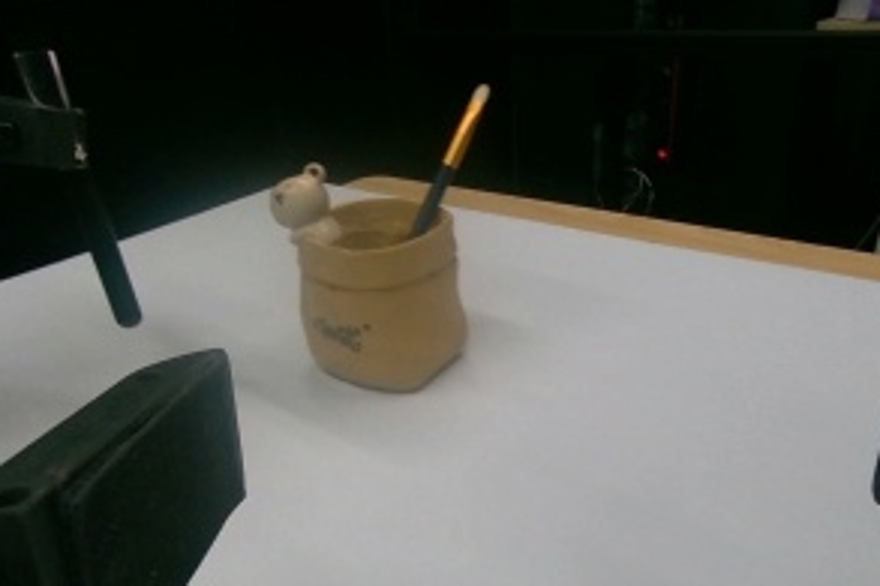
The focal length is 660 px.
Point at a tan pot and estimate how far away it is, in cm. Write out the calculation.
Pixel: (379, 308)
Edges: (300, 299), (456, 291)
Size in pixels = √((456 - 300)² + (299 - 291)²) = 156 px
Real size ≈ 7.6 cm
Distance = focal length · real size / size in pixels = 660 · 7.6 / 156 = 32.2 cm
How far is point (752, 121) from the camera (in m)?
1.641
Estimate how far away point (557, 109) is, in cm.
155.5
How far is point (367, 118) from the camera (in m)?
1.360
